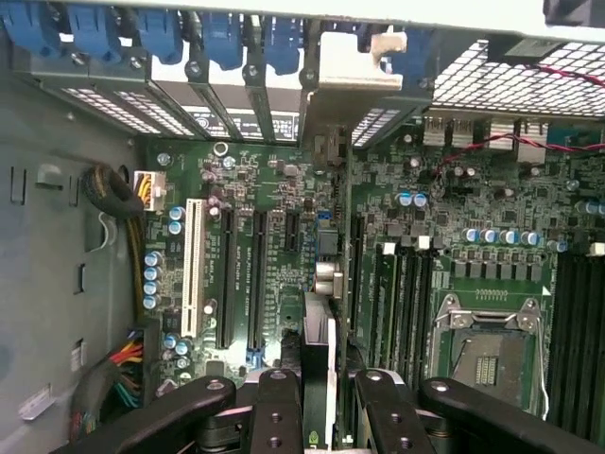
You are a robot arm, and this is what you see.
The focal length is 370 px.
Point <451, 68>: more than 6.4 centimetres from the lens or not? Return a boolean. true
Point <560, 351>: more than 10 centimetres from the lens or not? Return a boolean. true
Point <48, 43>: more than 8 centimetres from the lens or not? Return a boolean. true
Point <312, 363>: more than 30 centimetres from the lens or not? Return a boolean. false
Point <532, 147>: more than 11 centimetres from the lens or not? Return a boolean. true
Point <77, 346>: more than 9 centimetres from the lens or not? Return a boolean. true
